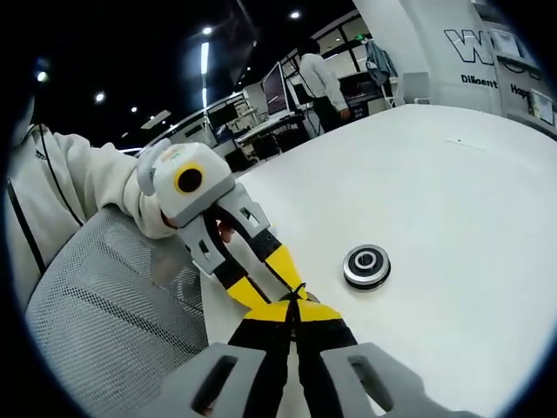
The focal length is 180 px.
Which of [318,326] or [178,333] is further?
[178,333]

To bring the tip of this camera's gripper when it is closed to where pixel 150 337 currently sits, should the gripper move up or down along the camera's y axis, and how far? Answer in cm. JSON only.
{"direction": "down", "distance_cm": 7.0}

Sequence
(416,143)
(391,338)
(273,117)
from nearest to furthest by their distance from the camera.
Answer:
1. (391,338)
2. (416,143)
3. (273,117)

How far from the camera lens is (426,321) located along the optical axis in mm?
92

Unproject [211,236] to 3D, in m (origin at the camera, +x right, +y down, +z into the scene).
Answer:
(-0.070, 0.021, 0.161)

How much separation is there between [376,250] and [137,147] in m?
6.697

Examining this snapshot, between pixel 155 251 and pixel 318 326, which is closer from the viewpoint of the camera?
pixel 318 326

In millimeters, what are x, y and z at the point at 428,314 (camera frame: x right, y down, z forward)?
(110, 78, 95)

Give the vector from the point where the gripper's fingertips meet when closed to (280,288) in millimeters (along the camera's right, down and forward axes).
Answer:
(-10, 15, 55)

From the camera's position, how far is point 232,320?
165 mm

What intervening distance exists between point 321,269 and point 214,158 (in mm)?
148

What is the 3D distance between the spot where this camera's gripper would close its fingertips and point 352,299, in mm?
57

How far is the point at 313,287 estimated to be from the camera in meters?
0.167

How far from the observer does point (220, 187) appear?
6.51 inches

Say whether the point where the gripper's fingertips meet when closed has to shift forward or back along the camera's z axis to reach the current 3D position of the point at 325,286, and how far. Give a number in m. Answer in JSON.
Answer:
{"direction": "forward", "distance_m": 0.038}

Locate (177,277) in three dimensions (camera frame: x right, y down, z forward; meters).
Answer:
(-0.162, 0.093, 0.227)

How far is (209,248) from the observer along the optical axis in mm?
152

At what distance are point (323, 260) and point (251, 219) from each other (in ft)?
0.285

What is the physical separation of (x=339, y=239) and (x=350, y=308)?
0.284 ft

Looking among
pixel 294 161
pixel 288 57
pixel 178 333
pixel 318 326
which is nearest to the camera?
pixel 318 326

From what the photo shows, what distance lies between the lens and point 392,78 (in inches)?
60.04

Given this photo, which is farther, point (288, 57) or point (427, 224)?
point (288, 57)

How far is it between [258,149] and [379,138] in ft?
11.446

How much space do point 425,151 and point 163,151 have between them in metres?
0.433

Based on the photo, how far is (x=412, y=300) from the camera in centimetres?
11.3

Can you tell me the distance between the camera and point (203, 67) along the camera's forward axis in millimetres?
2413

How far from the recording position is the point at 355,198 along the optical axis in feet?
0.842
